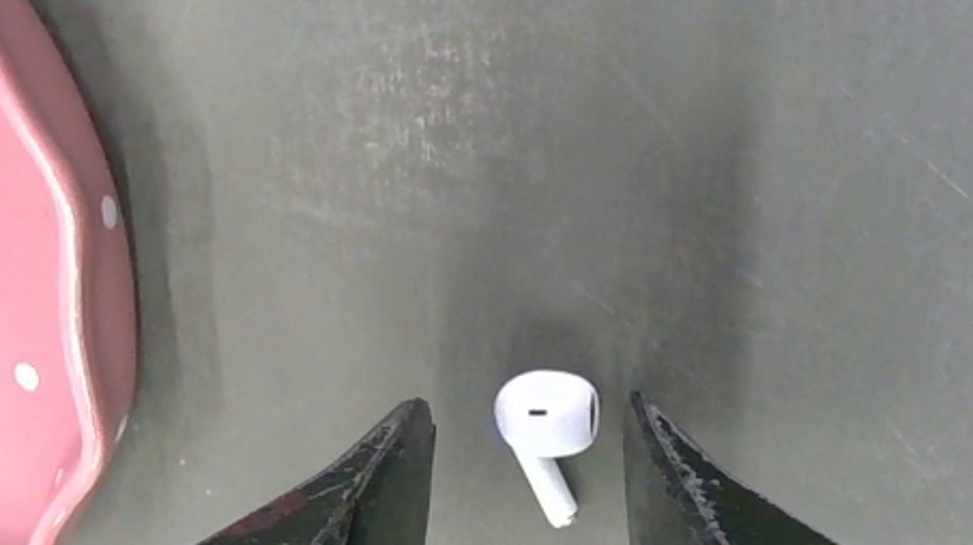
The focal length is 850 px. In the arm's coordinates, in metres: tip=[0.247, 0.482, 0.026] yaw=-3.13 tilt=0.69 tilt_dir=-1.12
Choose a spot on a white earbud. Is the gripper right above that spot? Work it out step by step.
White earbud: pixel (546, 406)
Going straight down, the gripper lands at: (528, 419)
Error right in the picture ~ 0.003 m
Error up in the picture ~ 0.003 m
Picture right, in the arm's axes = (cos(yaw), sin(yaw)) = (cos(-3.13), sin(-3.13)) = (-1.000, -0.012)
Picture up, in the arm's axes = (-sin(yaw), cos(yaw)) = (0.012, -1.000)
Move = error right * picture right + error up * picture up = 0.003 * (-1.000, -0.012) + 0.003 * (0.012, -1.000) = (-0.003, -0.003) m
Goal = tip + move = (0.247, 0.482) + (-0.003, -0.003) = (0.244, 0.479) m
Distance to move = sqrt((-0.003)**2 + (-0.003)**2) = 0.004 m
Lined up (within 0.02 m)? 0.004 < 0.02, so yes
